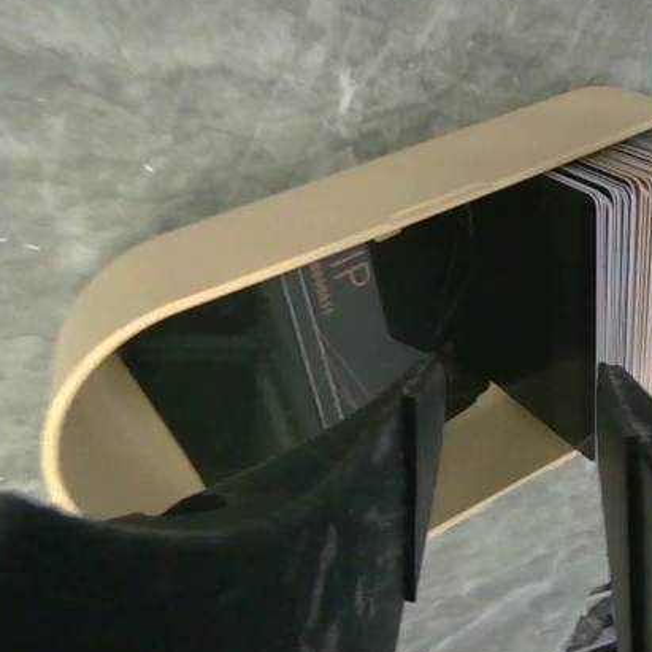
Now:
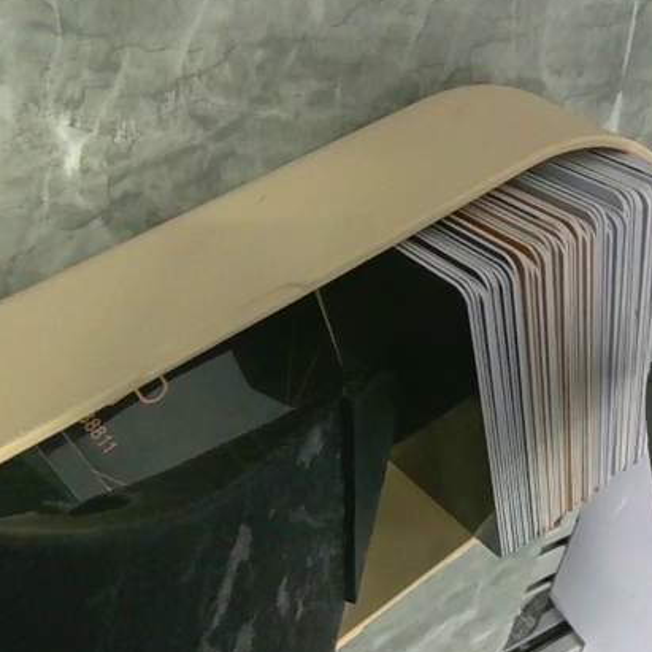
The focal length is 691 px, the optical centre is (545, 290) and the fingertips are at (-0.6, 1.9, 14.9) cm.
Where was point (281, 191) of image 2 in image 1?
[472, 136]
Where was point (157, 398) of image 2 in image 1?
[362, 283]
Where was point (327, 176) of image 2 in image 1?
[507, 130]
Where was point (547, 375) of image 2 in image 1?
[648, 275]
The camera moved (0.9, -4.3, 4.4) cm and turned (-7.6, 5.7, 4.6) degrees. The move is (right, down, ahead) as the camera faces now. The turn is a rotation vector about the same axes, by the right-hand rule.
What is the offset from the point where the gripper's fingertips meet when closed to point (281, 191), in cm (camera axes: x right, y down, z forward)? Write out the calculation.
Match in image 1: (472, 136)
Lens distortion: small
Without the rotation = (472, 136) rotated by (7.6, -5.7, -4.6) degrees = (380, 42)
Disparity in y = 42 - 191 = -149 px
Pixels from centre = 42 - 290 = -248 px
Depth = (focal length × move down - pixels from centre × move ahead) / disparity = (691 × (-4.3) - (-248) × 4.4) / (-149) = (-2971.3 - (-1091.2)) / (-149) = -1880.1 / (-149) = 12.6 cm
Right of the camera = (x - centre x) × depth / focal length = (281 - 545) × 12.6 / 691 = -4.8 cm
Down from the camera = (y - centre y) × depth / focal length = (191 - 290) × 12.6 / 691 = -1.8 cm
Offset = (right, down, depth) - fingertips = (-4.8, -1.8, 12.6) - (-0.6, 1.9, 14.9) = (-4.2, -3.7, -2.3) cm
Is that point where the fingertips would close? no
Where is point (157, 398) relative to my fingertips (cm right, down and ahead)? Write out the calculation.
Match in image 1: (362, 283)
Lens distortion: small
Without the rotation = (362, 283) rotated by (7.6, -5.7, -4.6) degrees = (280, 207)
Disparity in y = 207 - 398 = -191 px
Pixels from centre = 207 - 290 = -83 px
Depth = (focal length × move down - pixels from centre × move ahead) / disparity = (691 × (-4.3) - (-83) × 4.4) / (-191) = (-2971.3 - (-365.2)) / (-191) = -2606.1 / (-191) = 13.6 cm
Right of the camera = (x - centre x) × depth / focal length = (157 - 545) × 13.6 / 691 = -7.6 cm
Down from the camera = (y - centre y) × depth / focal length = (398 - 290) × 13.6 / 691 = 2.1 cm
Offset = (right, down, depth) - fingertips = (-7.6, 2.1, 13.6) - (-0.6, 1.9, 14.9) = (-7.0, 0.2, -1.3) cm
Is that point where the fingertips would close? no
